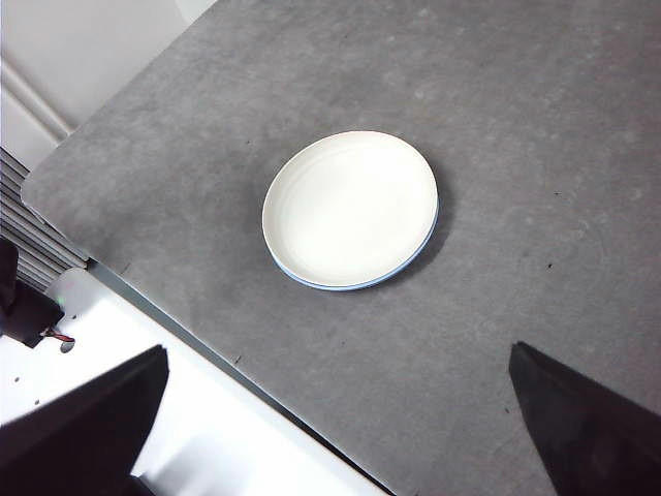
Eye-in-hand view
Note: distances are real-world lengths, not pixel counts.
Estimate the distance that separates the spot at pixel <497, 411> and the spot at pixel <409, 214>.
About 22 centimeters
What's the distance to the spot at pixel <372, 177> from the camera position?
About 56 centimeters
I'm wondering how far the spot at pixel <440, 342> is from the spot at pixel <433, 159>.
About 23 centimeters
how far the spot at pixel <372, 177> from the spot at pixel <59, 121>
About 116 centimeters
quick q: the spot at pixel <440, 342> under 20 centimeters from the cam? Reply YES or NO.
NO
